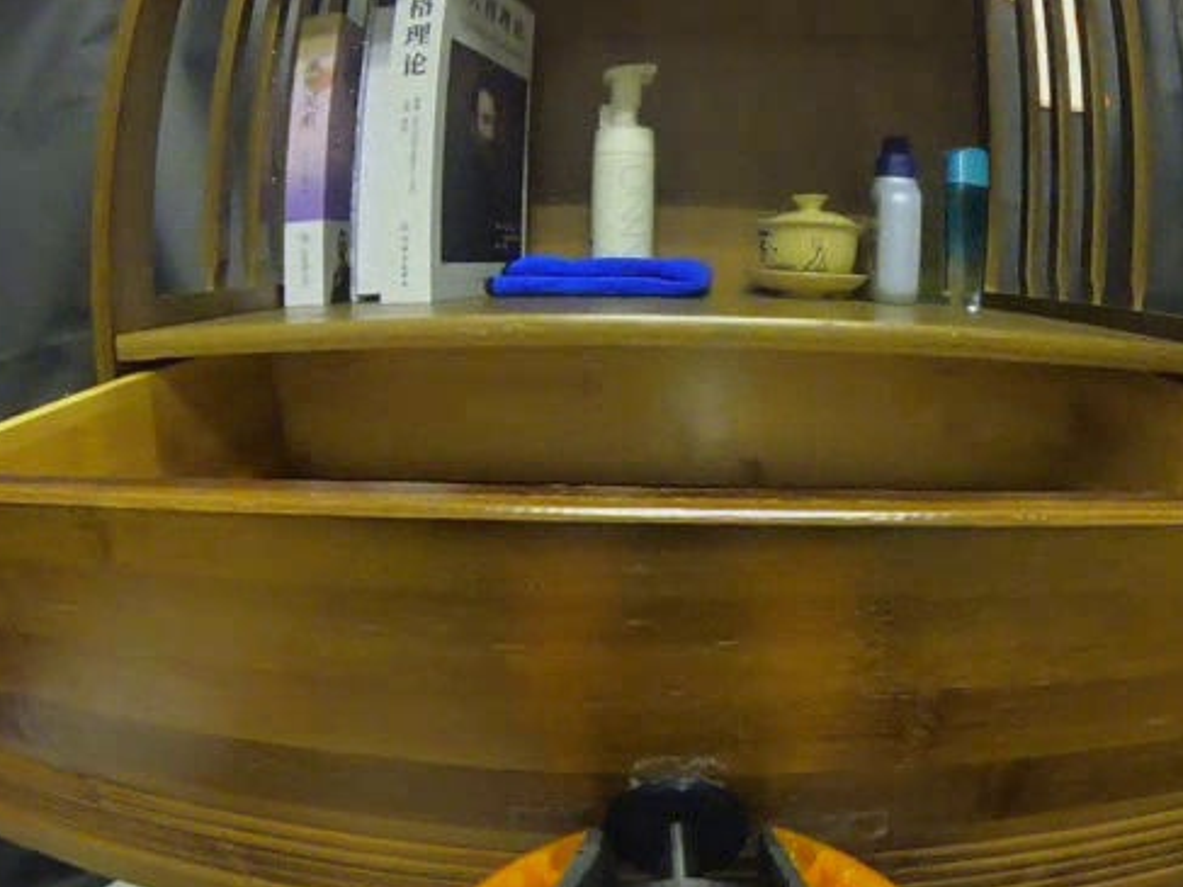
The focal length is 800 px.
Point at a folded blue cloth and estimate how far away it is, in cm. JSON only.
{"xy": [603, 278], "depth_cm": 48.0}
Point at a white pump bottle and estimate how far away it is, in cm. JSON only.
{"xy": [625, 164], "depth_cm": 49.6}
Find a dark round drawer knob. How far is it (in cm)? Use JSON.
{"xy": [674, 832], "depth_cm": 13.8}
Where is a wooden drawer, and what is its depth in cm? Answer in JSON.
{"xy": [674, 654], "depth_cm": 14.2}
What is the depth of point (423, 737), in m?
0.15
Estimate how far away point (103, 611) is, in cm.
13.8
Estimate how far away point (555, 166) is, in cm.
58.6
